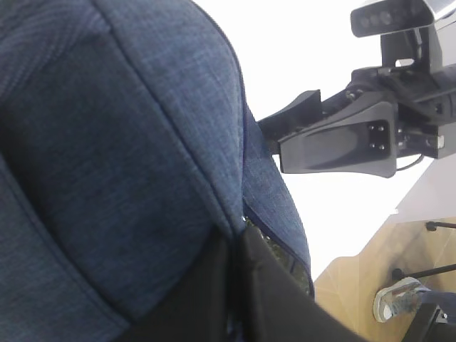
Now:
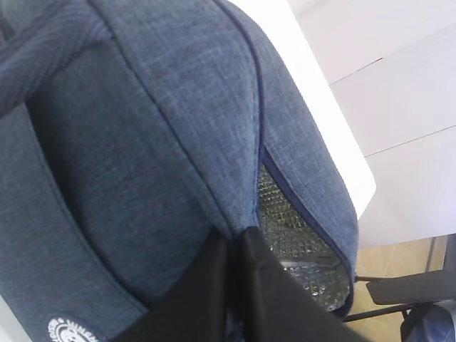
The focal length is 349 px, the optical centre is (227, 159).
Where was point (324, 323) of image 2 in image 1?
on the gripper
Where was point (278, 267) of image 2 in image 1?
on the gripper
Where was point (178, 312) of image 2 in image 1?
on the gripper
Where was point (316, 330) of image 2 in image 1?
on the gripper
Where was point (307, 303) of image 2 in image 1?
on the gripper
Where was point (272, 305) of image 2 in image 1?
on the gripper
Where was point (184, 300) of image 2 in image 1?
on the gripper
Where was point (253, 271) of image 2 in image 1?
on the gripper
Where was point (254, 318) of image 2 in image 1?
on the gripper
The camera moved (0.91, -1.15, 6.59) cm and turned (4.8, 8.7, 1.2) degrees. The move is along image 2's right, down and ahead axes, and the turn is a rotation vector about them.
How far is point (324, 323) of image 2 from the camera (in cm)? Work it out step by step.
In image 1: it moves with the camera, so can't triangulate
Depth: about 6.6 cm
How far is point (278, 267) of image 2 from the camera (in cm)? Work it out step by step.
In image 1: it moves with the camera, so can't triangulate
Depth: about 8.9 cm
